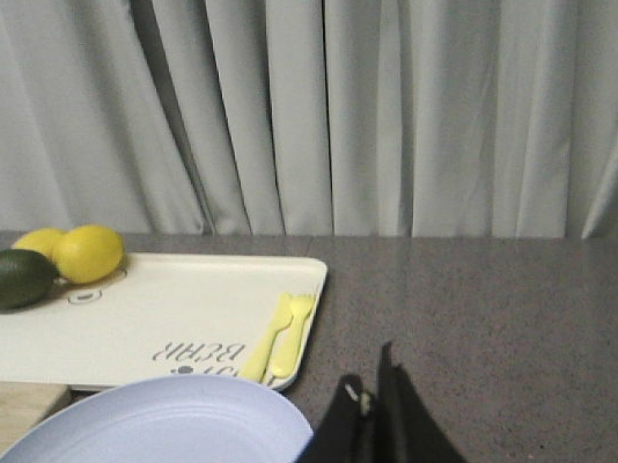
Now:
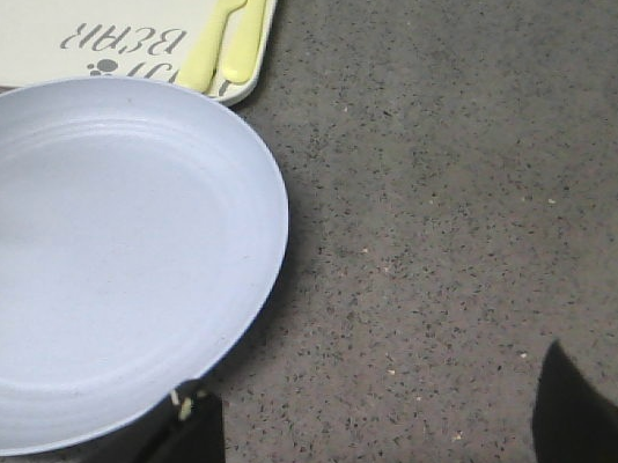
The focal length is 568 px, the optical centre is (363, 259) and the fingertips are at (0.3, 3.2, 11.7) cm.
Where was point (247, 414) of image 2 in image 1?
out of view
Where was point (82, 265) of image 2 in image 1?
out of view
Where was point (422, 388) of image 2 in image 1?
out of view
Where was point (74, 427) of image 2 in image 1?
out of view
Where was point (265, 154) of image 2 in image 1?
[303, 422]
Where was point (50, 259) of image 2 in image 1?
out of view
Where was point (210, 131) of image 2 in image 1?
[261, 409]
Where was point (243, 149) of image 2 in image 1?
[286, 421]
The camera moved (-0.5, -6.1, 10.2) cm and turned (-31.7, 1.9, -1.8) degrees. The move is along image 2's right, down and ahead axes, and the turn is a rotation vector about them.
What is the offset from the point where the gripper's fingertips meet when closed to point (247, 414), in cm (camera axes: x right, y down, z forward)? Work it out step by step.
Match in image 1: out of view, so can't triangulate
Estimated depth ≈ 27.1 cm
Right of the camera = (x - centre x) * depth / focal length = (247 - 363) * 27.1 / 568 = -5.5 cm
Down from the camera = (y - centre y) * depth / focal length = (414 - 259) * 27.1 / 568 = 7.4 cm
Offset = (right, down, depth) - fingertips = (-5.5, 7.4, 27.1) - (0.3, 3.2, 11.7) = (-5.8, 4.2, 15.4) cm
Between the fingers? no
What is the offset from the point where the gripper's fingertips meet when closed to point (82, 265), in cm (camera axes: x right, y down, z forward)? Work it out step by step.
Match in image 1: out of view, so can't triangulate
Estimated depth ≈ 31.2 cm
Right of the camera ≈ -15.2 cm
Down from the camera ≈ 0.3 cm
Offset = (right, down, depth) - fingertips = (-15.2, 0.3, 31.2) - (0.3, 3.2, 11.7) = (-15.5, -2.9, 19.5) cm
Between the fingers? no
